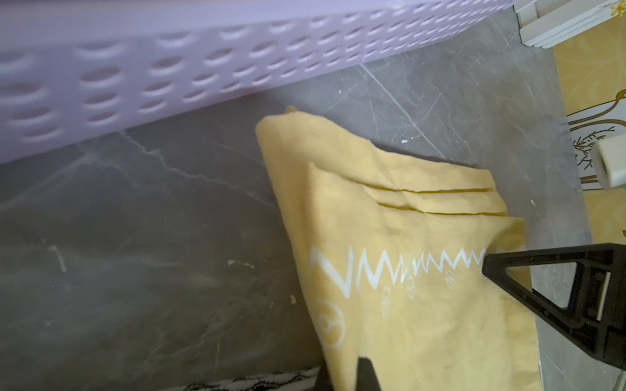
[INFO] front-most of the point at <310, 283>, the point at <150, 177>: point at <310, 283>
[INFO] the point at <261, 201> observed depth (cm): 15.0
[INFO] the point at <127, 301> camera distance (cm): 11.7
